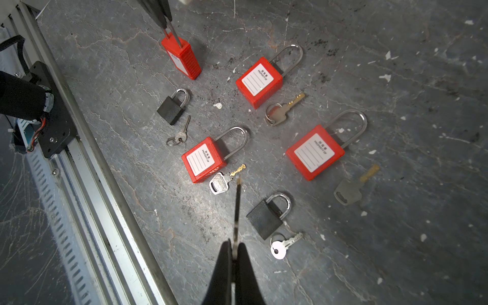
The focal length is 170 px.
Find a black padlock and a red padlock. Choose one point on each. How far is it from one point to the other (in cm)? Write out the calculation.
Black padlock: at (170, 110), depth ≈ 24.5 cm
Red padlock: at (316, 151), depth ≈ 18.1 cm
Difference in the image plane ≈ 18.5 cm
Depth difference = 24.5 - 18.1 = 6.4 cm
Straight-line distance = √(difference in the image plane² + depth difference²) = √(18.5² + 6.4²) = 19.6 cm
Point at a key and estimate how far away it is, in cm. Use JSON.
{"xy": [219, 182], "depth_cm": 22.3}
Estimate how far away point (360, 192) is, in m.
0.182
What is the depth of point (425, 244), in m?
0.163
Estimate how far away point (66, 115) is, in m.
0.309
